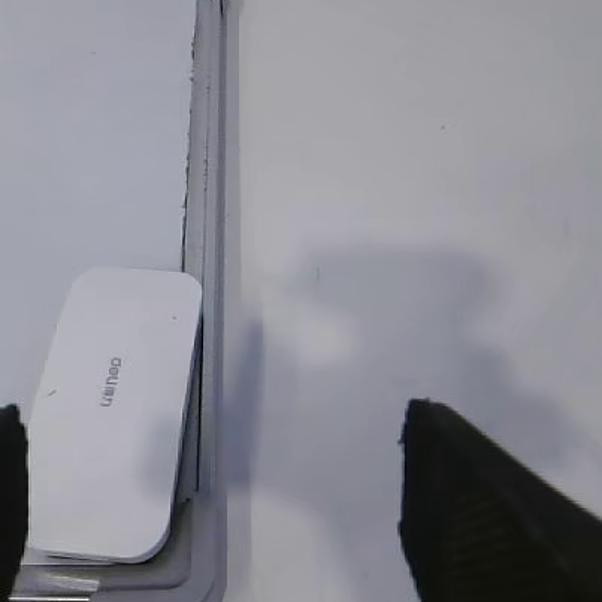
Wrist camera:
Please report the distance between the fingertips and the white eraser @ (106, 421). The gap is 0.179 m.
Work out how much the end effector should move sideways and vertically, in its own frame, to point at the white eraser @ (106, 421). You'd move 0.039 m left and 0.094 m down.
